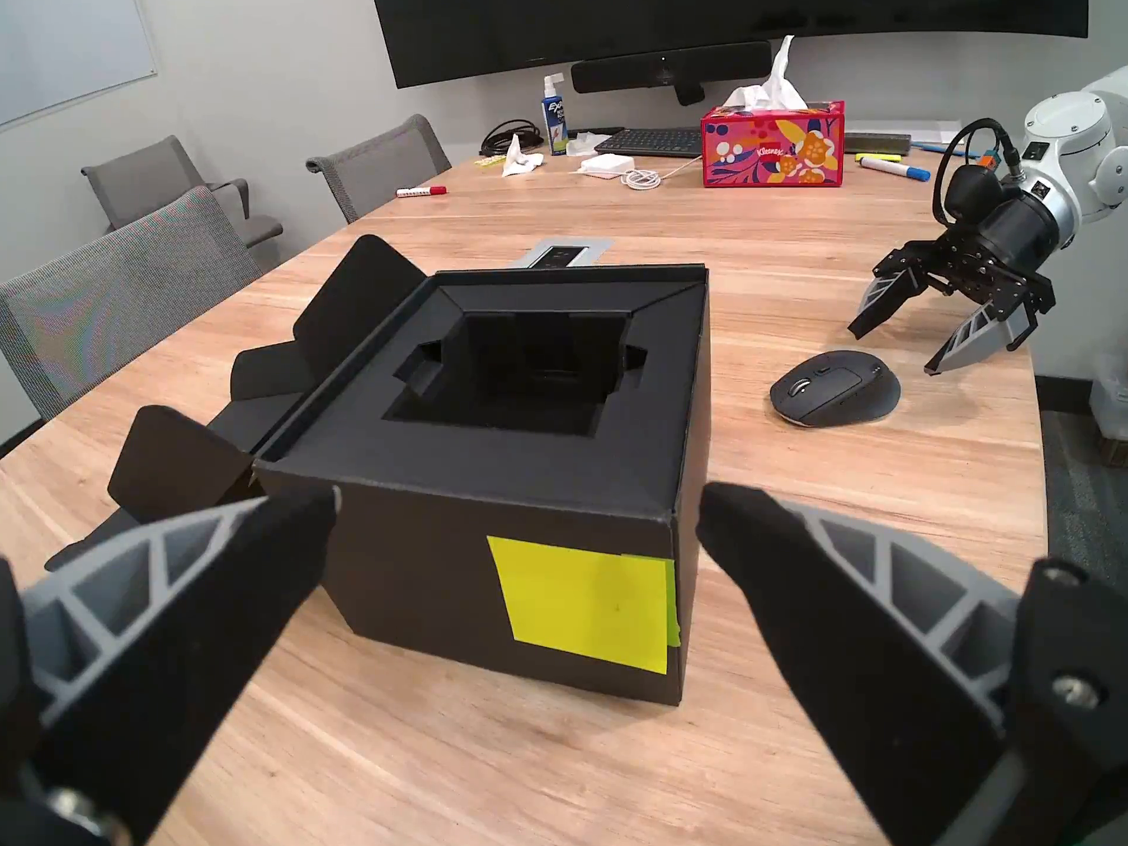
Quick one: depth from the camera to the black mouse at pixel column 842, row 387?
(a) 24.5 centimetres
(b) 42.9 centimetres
(b) 42.9 centimetres
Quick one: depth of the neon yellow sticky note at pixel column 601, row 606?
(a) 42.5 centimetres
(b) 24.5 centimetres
(b) 24.5 centimetres
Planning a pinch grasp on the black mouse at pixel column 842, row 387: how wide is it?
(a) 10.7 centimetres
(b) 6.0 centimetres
(b) 6.0 centimetres
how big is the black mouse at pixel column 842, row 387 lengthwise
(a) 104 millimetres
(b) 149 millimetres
(a) 104 millimetres
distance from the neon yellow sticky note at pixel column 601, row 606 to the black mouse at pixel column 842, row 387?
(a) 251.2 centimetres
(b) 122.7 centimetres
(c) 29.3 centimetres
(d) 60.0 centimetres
(c) 29.3 centimetres
